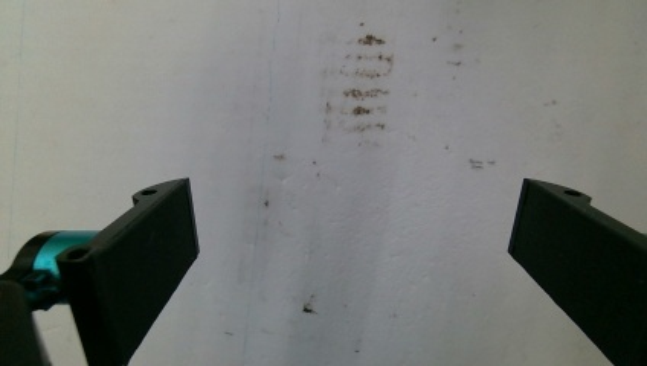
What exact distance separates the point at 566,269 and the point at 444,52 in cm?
16.5

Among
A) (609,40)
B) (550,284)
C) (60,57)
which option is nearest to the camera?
(550,284)

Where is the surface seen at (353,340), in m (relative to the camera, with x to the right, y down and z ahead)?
(0.020, 0.104, 0.216)

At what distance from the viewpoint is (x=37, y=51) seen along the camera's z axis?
0.228 metres

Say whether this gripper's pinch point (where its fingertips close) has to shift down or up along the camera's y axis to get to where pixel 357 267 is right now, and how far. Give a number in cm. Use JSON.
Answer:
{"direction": "down", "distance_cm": 4.9}

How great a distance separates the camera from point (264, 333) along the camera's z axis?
220 mm

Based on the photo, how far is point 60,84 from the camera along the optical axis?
0.746 feet

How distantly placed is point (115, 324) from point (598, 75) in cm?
26.7

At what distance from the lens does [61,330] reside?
0.759 ft

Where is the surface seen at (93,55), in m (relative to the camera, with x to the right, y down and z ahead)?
(-0.157, -0.087, 0.225)

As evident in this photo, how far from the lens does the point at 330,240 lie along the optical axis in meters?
0.215

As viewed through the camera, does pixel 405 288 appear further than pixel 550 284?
Yes

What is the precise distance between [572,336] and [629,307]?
0.613ft

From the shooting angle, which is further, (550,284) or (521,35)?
(521,35)

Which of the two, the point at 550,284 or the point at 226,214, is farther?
the point at 226,214

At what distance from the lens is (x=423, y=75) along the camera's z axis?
0.208 meters

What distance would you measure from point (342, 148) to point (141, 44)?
154 mm

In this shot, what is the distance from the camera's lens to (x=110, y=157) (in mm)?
226

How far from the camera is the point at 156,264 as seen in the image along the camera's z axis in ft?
0.254

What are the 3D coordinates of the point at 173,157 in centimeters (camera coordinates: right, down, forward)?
(-10.0, -1.6, 22.2)

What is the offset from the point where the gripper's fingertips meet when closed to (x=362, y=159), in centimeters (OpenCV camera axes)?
(1.5, -2.1, 10.0)

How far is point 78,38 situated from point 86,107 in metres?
0.047

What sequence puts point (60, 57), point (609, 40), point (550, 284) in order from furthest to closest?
1. point (60, 57)
2. point (609, 40)
3. point (550, 284)

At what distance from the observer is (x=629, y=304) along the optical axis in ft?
0.209

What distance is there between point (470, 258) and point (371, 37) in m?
0.154

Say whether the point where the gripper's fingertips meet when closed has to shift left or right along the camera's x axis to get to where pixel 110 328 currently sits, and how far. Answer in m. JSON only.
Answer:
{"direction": "left", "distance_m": 0.050}

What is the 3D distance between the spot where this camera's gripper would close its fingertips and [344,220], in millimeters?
103
